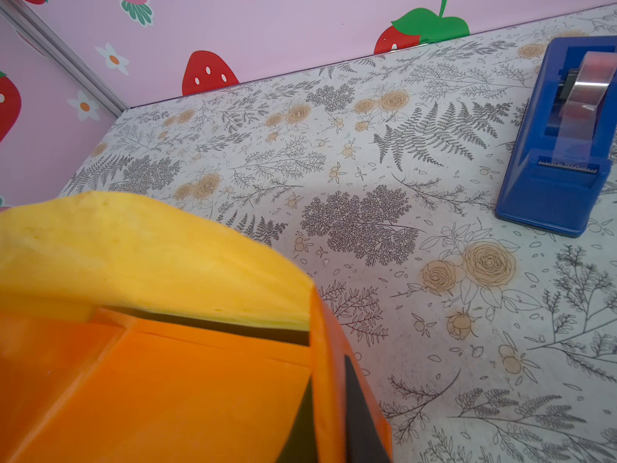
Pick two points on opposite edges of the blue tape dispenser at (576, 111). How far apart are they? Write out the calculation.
True size ~ 16.0 cm
Edges: (540, 228), (600, 36)
Size in the image = sqrt((600 - 540)**2 + (228 - 36)**2) = 201 px
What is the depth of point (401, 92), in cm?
36.8
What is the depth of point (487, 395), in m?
0.18
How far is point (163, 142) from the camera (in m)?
0.50
